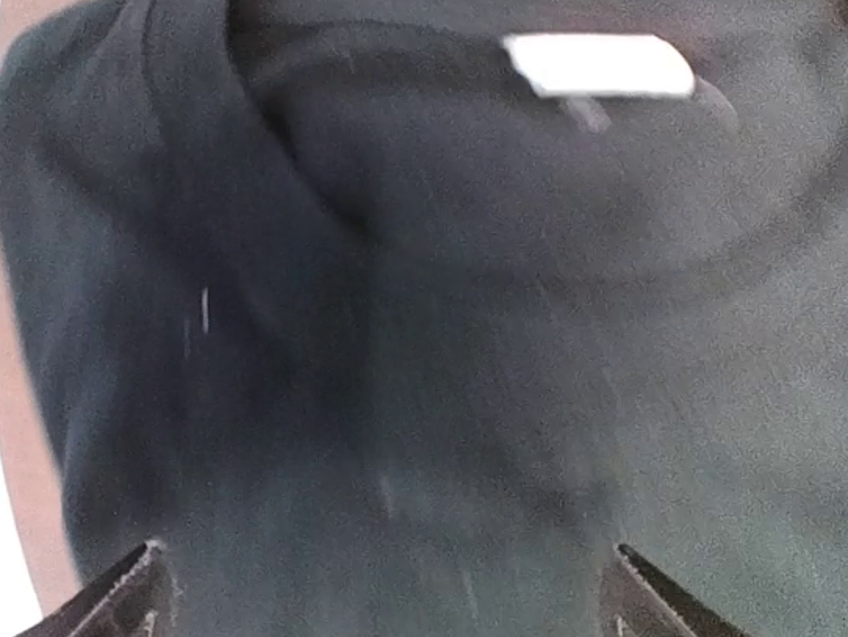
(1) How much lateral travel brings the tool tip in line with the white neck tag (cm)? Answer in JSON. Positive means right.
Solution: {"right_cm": 4.1}
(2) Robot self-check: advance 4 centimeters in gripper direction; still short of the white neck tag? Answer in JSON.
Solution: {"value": true}
